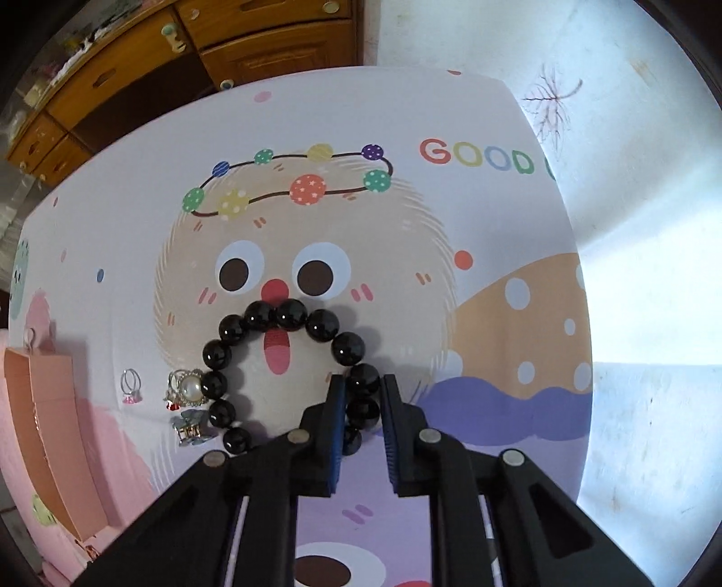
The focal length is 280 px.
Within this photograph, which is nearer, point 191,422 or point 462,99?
point 191,422

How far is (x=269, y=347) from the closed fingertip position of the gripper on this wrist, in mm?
50

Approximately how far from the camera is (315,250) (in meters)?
0.14

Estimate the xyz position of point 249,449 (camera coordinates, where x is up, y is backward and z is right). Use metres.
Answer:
(-0.071, -0.121, -0.058)

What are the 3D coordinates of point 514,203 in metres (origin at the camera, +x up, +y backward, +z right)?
(0.065, -0.139, 0.092)

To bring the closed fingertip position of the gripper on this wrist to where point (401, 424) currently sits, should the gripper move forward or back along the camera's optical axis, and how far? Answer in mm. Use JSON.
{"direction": "back", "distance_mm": 43}

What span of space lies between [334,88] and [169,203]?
0.14 m

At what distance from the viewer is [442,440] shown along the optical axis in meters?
0.07

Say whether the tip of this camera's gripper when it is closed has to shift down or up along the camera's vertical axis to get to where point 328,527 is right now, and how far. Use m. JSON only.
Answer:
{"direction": "down", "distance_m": 0.085}

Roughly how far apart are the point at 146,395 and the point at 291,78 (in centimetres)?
24.5

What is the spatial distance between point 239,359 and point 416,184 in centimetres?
13.3

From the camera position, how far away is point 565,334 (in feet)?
0.43

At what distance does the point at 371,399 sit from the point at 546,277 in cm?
12.1

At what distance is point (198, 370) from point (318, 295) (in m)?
0.08

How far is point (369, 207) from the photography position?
138mm

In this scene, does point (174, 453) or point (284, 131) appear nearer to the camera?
point (174, 453)

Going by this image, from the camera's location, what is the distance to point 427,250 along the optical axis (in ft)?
0.45

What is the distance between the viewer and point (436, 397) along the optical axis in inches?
5.05

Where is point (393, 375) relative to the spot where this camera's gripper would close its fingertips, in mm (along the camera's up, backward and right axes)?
(8, 10, 13)

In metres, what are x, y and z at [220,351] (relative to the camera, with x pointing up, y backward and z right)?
(-0.020, -0.121, -0.069)

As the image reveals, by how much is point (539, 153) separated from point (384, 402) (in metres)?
0.20

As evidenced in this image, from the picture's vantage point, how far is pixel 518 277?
13.5 centimetres

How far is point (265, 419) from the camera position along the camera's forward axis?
0.13 metres

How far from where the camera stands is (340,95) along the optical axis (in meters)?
0.15
